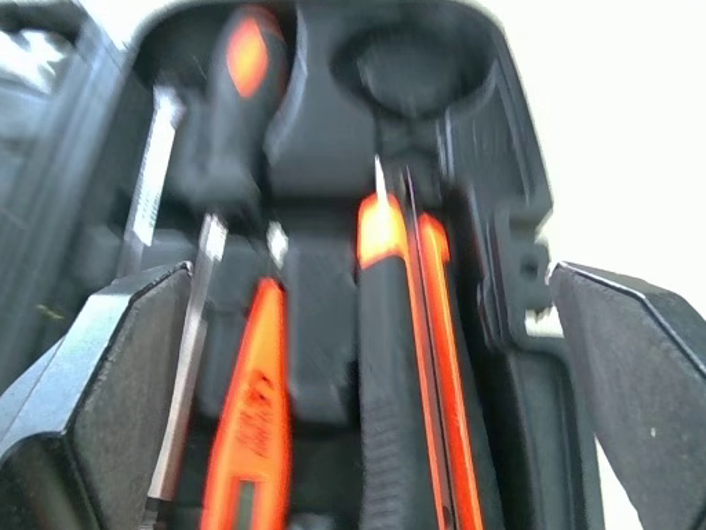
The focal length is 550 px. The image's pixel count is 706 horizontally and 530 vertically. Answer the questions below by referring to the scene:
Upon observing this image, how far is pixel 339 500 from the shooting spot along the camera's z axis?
0.134 meters

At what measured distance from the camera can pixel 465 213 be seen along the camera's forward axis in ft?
0.550

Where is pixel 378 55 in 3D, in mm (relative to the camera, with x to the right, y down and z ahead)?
(9, -78, 202)

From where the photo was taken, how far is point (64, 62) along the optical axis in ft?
0.641

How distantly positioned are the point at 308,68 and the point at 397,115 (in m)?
0.037

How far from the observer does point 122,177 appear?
0.583 feet

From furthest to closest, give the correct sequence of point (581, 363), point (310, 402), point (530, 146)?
1. point (530, 146)
2. point (310, 402)
3. point (581, 363)

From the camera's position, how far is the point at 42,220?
15.8 cm

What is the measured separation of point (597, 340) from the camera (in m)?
0.089

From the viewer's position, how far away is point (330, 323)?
0.146m

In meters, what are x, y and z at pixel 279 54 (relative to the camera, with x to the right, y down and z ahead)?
(-0.027, -0.078, 0.197)

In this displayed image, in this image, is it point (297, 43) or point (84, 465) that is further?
point (297, 43)

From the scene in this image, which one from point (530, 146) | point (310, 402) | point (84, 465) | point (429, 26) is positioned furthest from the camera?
point (429, 26)

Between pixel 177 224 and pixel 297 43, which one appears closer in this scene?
pixel 177 224

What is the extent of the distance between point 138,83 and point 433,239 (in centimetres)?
12.3

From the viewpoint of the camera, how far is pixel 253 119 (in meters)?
0.182

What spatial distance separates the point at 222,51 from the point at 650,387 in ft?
0.595

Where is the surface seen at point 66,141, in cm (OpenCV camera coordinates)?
(-9.5, -4.1, 17.4)

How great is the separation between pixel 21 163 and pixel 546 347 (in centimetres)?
16.8

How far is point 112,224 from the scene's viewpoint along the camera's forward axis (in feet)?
0.550

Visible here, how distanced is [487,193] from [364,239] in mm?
40

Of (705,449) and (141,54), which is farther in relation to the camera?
(141,54)

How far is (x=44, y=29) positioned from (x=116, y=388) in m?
0.199
